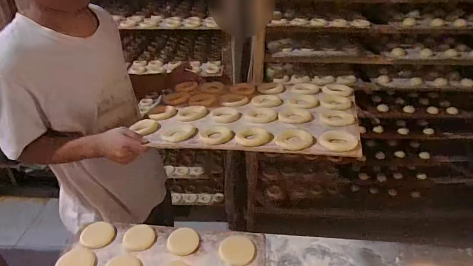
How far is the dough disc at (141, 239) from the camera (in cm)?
70.5
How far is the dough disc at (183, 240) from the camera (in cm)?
70.4
